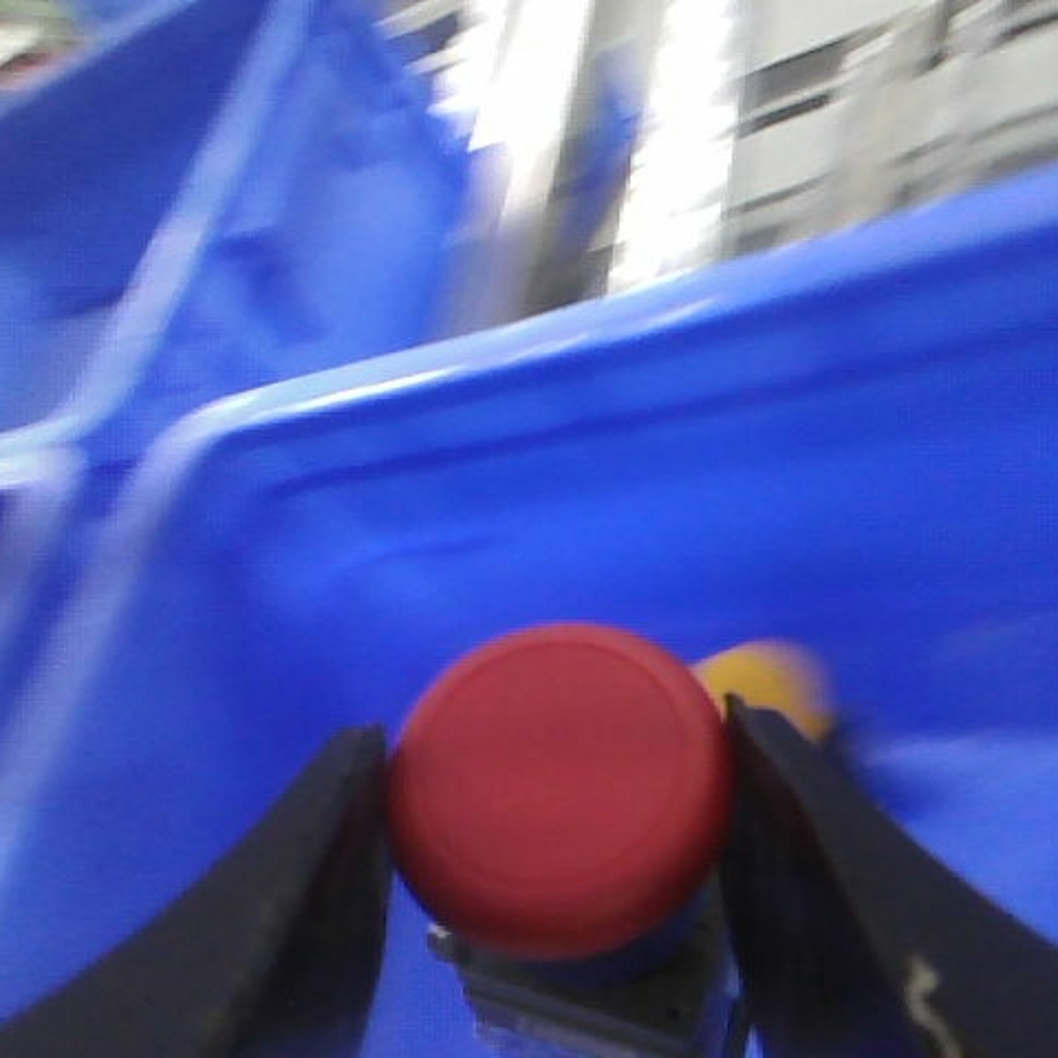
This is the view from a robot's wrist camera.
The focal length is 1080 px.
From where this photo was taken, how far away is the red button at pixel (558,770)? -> About 11 cm.
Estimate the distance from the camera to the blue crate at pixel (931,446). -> About 28 cm.
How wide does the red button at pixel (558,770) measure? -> About 3 cm.
